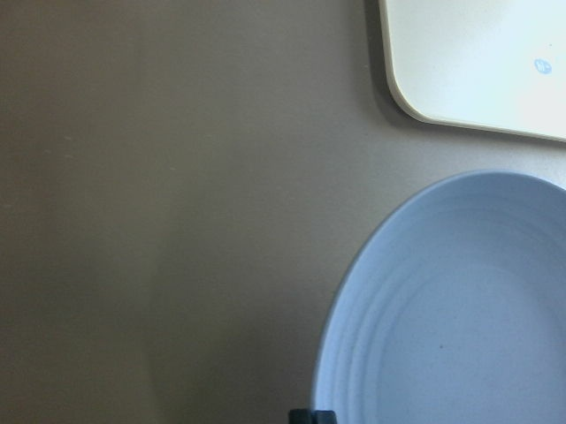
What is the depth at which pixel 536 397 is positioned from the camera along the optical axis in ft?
0.66

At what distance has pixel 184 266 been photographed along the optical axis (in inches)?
8.49

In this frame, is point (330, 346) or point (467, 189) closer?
point (330, 346)

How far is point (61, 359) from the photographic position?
18.4 cm

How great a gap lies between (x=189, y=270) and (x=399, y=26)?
0.807 feet

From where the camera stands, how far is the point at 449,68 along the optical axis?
13.14 inches

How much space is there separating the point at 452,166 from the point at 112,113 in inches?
9.51

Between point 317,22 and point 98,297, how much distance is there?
0.734 feet

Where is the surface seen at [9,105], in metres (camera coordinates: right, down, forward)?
(-0.129, -0.052, 0.193)

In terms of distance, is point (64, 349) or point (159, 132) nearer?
point (64, 349)

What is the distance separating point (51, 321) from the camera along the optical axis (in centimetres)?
18.5

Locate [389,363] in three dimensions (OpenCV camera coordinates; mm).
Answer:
(46, 65, 180)

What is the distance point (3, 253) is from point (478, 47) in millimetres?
377

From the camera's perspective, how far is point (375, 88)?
0.30 meters

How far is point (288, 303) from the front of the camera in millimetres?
239

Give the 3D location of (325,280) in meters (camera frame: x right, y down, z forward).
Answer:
(0.025, 0.040, 0.252)

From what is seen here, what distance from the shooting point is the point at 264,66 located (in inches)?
10.17

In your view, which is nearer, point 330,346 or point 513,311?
point 330,346

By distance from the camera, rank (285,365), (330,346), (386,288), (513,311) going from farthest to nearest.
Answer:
1. (285,365)
2. (513,311)
3. (386,288)
4. (330,346)

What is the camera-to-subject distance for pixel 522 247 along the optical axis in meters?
0.21

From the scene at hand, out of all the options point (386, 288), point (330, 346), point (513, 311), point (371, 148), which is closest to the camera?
point (330, 346)

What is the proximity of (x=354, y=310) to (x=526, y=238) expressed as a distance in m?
0.10

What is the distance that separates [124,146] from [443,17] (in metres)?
0.28
